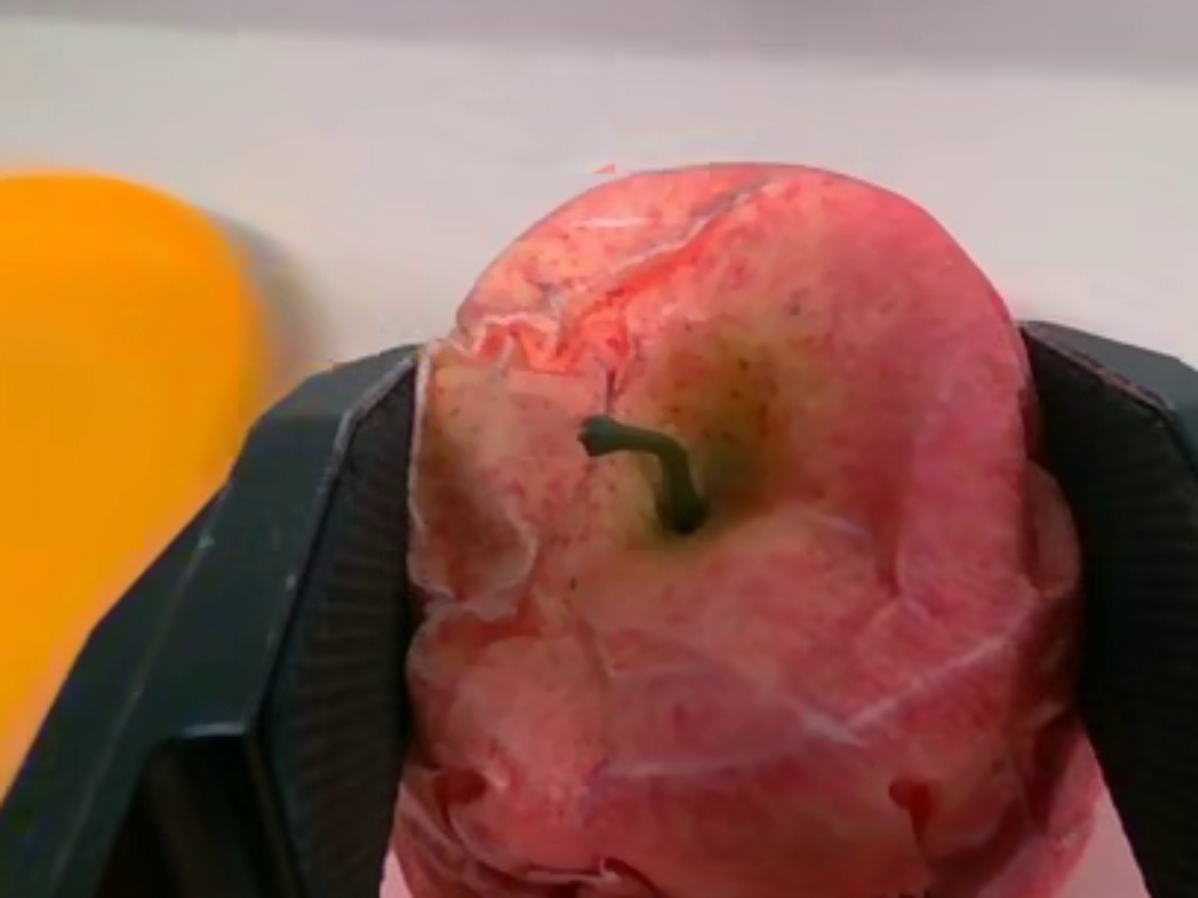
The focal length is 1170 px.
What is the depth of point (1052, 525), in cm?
8.2
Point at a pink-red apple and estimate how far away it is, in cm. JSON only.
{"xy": [755, 764], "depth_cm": 6.9}
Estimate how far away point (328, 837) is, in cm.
6.5
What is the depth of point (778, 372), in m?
0.088
